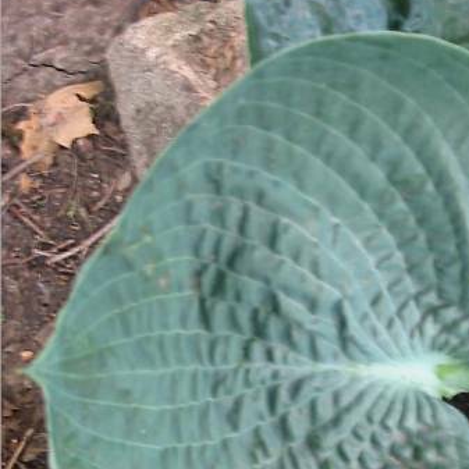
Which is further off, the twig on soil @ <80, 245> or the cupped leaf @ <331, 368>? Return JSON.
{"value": "twig on soil"}
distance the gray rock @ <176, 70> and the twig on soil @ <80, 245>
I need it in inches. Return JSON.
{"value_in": 4.2}
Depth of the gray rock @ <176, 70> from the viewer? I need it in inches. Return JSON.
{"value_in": 27.2}
